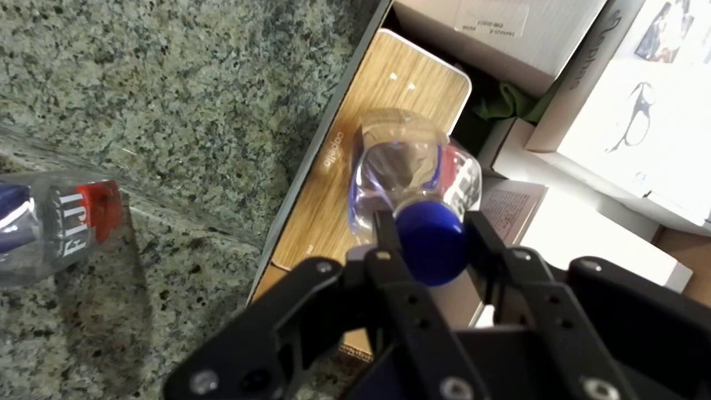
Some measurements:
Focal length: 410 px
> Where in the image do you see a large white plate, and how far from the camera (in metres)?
I can't see the large white plate here.
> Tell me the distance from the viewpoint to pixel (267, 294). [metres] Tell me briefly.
Estimated at 0.108 m.
